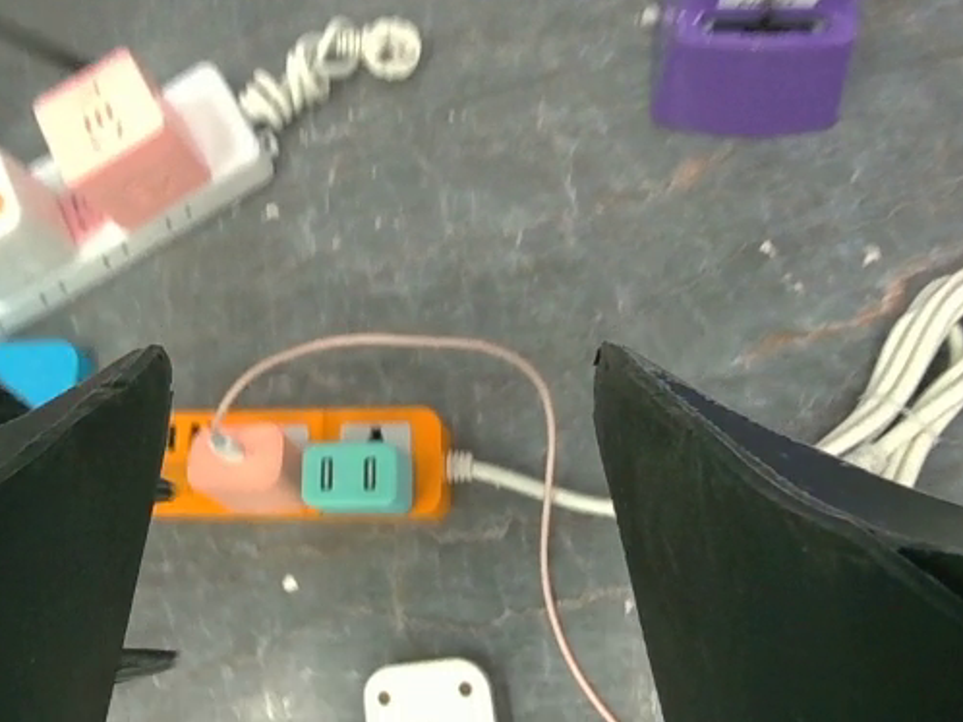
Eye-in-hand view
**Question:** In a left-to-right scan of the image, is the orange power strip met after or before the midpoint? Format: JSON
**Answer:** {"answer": "before"}

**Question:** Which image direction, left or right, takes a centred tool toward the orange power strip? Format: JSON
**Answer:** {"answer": "left"}

